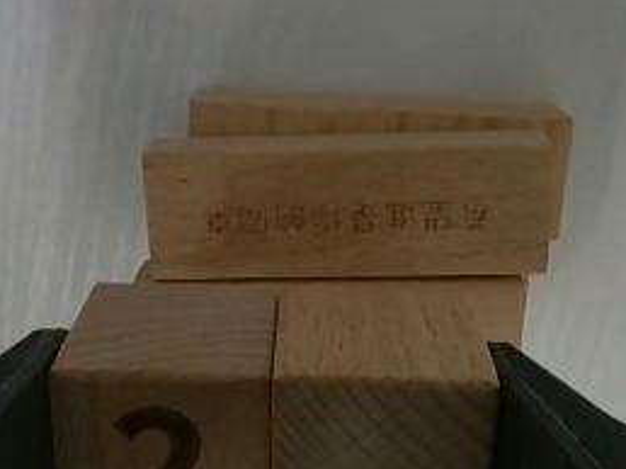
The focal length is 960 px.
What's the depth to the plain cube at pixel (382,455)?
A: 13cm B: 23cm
A: 13cm

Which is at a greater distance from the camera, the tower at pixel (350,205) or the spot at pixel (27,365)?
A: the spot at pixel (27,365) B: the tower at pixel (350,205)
B: the tower at pixel (350,205)

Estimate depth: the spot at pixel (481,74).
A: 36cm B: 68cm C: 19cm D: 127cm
C: 19cm

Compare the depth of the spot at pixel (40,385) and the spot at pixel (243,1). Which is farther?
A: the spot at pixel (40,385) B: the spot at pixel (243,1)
B: the spot at pixel (243,1)

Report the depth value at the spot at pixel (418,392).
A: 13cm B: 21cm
A: 13cm

